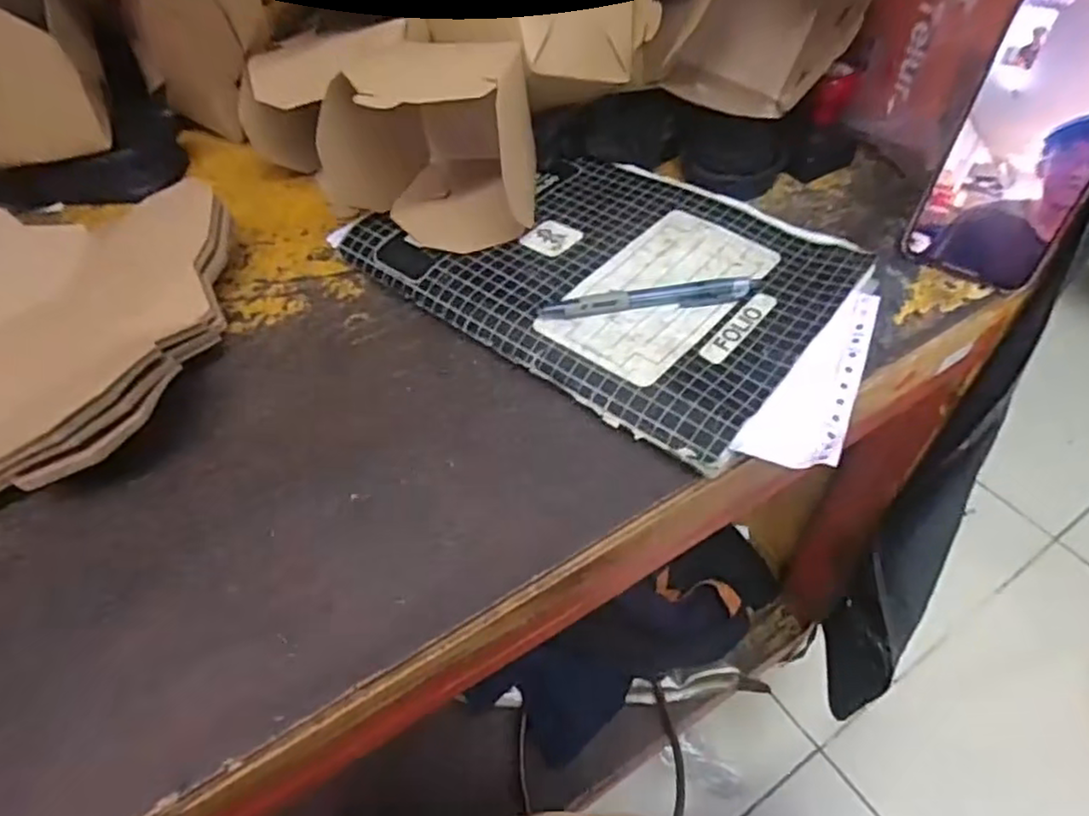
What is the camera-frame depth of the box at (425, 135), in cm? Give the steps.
Edge pixels: (316, 147), (534, 147)
True span across the line of sight ≈ 14.8 cm
Span in the image = 534 - 316 = 218 px
Focal length ≈ 680 px
Distance = focal length * true span / span in the image = 680 * 14.8 / 218 = 46.2 cm
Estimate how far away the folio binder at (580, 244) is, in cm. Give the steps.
Edge pixels: (326, 236), (848, 424)
True span across the line of sight ≈ 36.8 cm
Span in the image = sqrt((848 - 326)^2 + (424 - 236)^2) = 555 px
Distance = focal length * true span / span in the image = 680 * 36.8 / 555 = 45.1 cm
